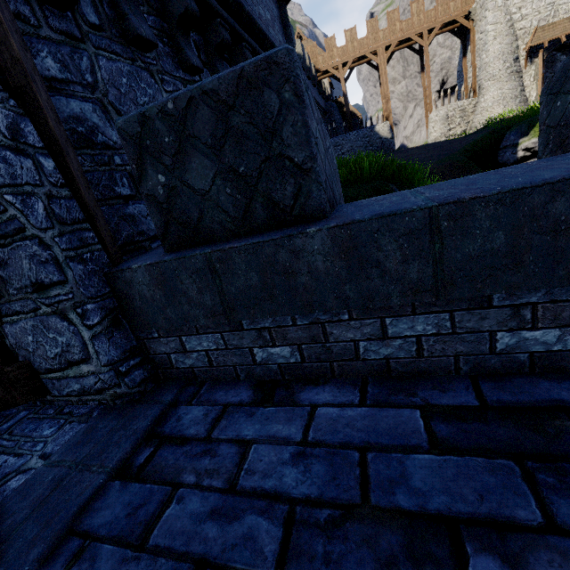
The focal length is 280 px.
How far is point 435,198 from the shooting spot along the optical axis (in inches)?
61.4

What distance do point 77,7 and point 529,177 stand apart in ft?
12.4

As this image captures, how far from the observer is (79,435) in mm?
2043

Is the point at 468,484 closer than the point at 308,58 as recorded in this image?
Yes

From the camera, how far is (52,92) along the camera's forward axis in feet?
7.27

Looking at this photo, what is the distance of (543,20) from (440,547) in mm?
36221

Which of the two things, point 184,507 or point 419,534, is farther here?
point 184,507

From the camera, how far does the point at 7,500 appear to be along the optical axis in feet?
5.43

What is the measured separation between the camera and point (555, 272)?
4.57 ft

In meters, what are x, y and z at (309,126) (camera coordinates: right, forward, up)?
(0.15, 1.72, 0.96)

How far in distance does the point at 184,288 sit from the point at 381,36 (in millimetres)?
36569

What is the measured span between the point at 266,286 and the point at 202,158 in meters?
0.97

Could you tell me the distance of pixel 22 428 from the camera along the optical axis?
2309 mm

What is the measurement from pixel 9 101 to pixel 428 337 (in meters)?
2.97

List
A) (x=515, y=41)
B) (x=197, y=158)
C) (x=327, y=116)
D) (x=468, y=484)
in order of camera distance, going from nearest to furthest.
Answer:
(x=468, y=484) < (x=197, y=158) < (x=515, y=41) < (x=327, y=116)

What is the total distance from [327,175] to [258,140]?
1.87ft

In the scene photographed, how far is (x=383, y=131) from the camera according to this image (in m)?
29.9

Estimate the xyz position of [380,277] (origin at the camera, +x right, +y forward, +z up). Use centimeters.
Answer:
(55, 163, 4)

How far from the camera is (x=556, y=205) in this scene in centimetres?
129

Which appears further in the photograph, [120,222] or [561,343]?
[120,222]

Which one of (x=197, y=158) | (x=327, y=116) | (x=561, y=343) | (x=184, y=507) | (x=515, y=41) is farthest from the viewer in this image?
(x=327, y=116)

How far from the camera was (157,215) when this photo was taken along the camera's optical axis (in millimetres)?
2186

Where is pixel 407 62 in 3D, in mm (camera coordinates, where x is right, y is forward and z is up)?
(23875, 55562, 43321)
